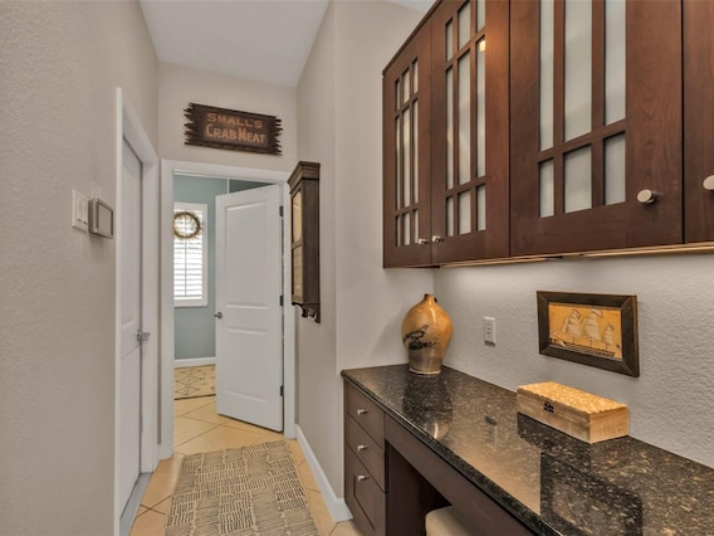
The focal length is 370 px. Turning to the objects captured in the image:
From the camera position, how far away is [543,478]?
2.90 ft

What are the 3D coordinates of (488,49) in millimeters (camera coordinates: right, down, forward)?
(429, -711, 1211)

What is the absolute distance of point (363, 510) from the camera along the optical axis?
1.71 m

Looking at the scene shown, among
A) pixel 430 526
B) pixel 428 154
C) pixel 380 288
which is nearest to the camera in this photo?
pixel 430 526

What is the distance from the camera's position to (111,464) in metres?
1.57

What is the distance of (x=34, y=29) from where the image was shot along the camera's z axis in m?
0.97

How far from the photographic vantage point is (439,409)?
4.48 feet

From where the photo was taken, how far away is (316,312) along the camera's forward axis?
2321mm

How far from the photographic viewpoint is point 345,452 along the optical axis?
1.96 metres

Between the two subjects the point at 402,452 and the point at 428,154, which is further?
the point at 428,154

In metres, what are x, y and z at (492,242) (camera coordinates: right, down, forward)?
(0.44, -0.08, 1.20)

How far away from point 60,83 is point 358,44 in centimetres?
149

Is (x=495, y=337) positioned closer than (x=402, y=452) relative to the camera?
No

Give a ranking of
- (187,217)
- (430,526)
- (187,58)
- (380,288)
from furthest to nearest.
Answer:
(187,217)
(187,58)
(380,288)
(430,526)

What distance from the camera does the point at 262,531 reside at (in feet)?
6.38

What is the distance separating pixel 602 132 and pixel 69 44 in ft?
5.13

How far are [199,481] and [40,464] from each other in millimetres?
1704

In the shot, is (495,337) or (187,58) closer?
(495,337)

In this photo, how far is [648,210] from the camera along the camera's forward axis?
30.3 inches

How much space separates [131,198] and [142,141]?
37 centimetres

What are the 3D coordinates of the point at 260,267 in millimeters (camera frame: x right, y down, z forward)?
(-831, -5, 3239)

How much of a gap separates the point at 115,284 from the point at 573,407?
1.85 m

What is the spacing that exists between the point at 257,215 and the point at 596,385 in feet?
9.16
